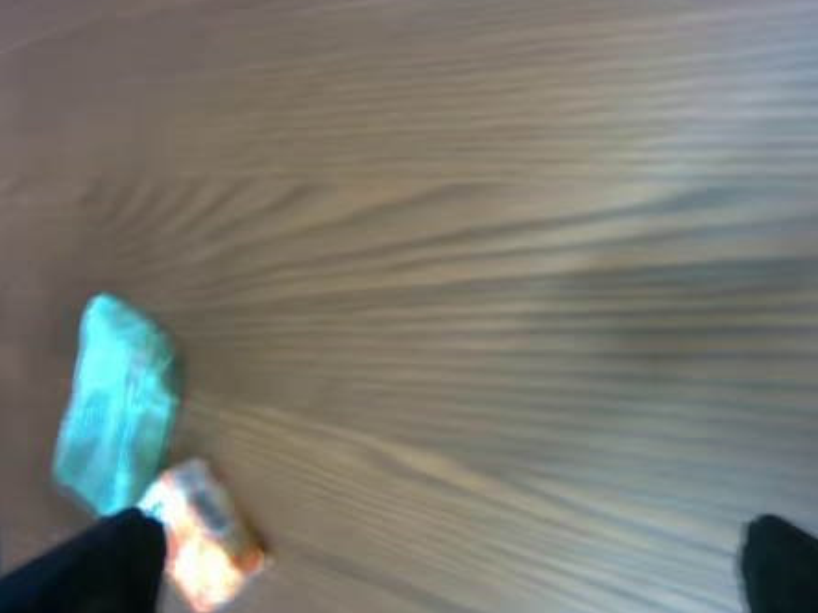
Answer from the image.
To drag the teal packet at [124, 403] away from the centre of the photo, which way should it be pulled, right or left?
Options: left | right

left

If the picture were flipped upside down, would the teal packet at [124, 403] be above the orange packet at [215, 549]?
Options: yes | no

no

Scanning the photo bottom row first and moving up, which gets encountered later, the orange packet at [215, 549] or the teal packet at [124, 403]?
Options: the teal packet | the orange packet

the teal packet

